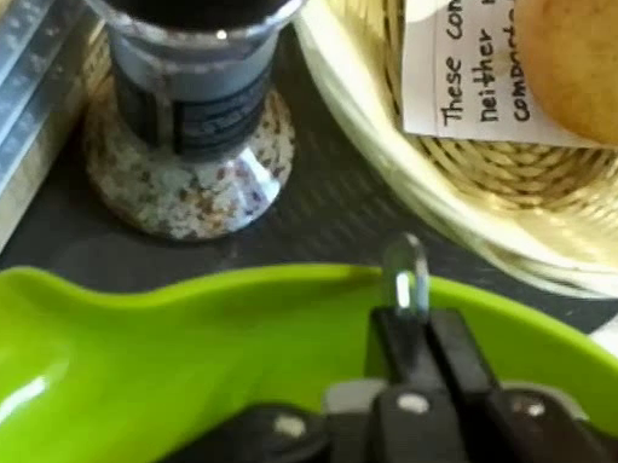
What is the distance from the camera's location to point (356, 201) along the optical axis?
0.267m

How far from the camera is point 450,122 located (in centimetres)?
27.2

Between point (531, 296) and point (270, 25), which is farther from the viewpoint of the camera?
point (531, 296)

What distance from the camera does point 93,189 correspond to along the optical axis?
0.258 m

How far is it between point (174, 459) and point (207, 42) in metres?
0.088

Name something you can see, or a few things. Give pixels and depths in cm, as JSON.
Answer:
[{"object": "bowl", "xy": [80, 374], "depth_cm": 19.1}]

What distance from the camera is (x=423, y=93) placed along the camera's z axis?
0.903 ft

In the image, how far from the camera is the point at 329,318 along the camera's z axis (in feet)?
0.623

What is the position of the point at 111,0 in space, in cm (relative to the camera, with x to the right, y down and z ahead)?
(-3.5, -4.1, 15.8)

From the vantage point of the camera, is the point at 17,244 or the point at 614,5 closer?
the point at 614,5

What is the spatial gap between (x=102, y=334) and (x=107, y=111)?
0.081 meters

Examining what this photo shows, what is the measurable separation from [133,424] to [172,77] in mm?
77

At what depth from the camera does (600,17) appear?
225 millimetres

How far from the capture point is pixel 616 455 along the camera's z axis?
120 mm

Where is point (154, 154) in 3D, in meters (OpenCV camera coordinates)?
(-0.040, -0.020, 0.229)

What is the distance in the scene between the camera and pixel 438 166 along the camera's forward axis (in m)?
0.272

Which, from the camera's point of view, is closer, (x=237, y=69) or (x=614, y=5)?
(x=237, y=69)

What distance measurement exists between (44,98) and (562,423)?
0.153 metres
